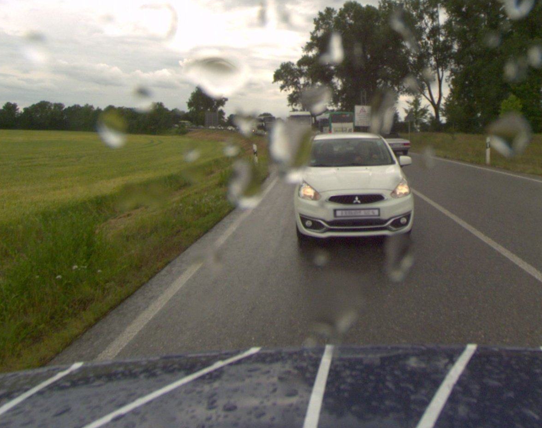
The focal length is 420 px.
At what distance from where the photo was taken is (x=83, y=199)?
517 inches

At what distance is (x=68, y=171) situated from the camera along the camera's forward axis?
23.1 metres

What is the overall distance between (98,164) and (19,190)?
1206 cm

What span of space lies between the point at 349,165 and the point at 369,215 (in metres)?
2.55

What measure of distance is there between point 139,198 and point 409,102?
44.1 metres

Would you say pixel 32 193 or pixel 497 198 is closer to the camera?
pixel 497 198

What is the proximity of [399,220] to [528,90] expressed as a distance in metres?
59.8

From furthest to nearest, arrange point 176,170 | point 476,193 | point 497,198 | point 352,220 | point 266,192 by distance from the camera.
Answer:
point 176,170
point 266,192
point 476,193
point 497,198
point 352,220

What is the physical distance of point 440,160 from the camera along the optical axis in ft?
62.3

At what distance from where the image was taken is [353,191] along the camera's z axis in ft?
17.7

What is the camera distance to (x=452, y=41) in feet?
223

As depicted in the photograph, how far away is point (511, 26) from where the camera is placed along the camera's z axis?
2070 inches

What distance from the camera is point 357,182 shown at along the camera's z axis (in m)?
5.68

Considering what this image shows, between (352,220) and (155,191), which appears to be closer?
(352,220)

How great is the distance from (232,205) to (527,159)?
728 inches

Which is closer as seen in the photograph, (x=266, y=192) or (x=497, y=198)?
(x=497, y=198)

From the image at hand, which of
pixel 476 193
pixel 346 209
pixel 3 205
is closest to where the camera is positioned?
pixel 346 209

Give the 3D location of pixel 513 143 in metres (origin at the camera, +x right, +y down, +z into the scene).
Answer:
(20.55, -5.68, 32.47)

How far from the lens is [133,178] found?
19.6m

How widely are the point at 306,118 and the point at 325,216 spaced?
41.4 m

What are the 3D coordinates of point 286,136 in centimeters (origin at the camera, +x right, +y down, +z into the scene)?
(220, -962, 5175)

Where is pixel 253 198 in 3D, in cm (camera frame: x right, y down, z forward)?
(-35, -42, 1076)

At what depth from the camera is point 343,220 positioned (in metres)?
5.67
